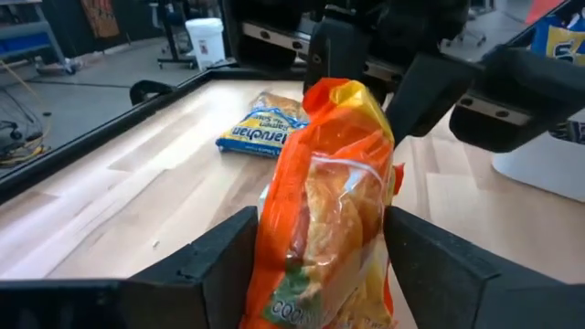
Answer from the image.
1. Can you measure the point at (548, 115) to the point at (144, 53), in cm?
593.2 centimetres
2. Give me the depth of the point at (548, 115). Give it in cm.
15.1 centimetres
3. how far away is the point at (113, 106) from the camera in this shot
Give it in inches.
118.6 inches
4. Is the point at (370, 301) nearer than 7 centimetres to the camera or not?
no
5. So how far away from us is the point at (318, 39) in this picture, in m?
0.146 metres
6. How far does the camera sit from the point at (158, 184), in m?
0.307 metres
